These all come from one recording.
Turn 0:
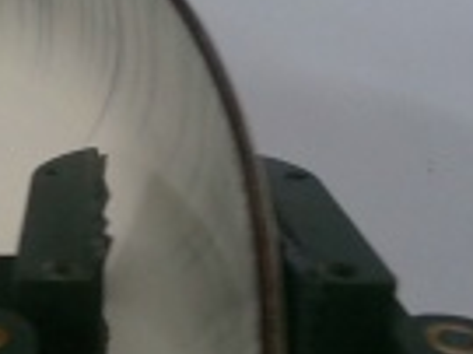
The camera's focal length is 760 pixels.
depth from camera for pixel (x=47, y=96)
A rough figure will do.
I'd say 16 centimetres.

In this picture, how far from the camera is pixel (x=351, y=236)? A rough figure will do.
It's about 9 centimetres away.

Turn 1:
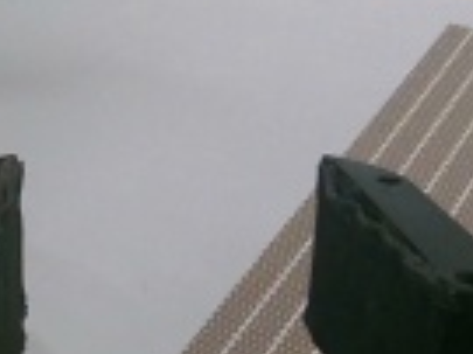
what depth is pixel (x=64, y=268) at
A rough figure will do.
About 29 centimetres.

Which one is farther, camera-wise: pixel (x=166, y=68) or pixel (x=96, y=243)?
Looks like pixel (x=166, y=68).

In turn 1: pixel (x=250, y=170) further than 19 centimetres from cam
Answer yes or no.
yes

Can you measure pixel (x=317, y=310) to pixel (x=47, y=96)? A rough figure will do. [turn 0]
Around 10 centimetres.

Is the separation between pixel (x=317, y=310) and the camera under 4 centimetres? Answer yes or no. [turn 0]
no

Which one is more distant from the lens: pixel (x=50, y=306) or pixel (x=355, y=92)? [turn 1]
My answer is pixel (x=355, y=92).

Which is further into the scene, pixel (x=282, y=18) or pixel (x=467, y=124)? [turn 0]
Looks like pixel (x=282, y=18).

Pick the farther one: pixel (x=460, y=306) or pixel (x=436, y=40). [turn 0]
Pixel (x=436, y=40) is further away.

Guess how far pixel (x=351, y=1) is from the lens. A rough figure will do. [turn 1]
Around 42 centimetres.

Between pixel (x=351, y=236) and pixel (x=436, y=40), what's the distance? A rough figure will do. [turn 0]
Straight line: 13 centimetres.

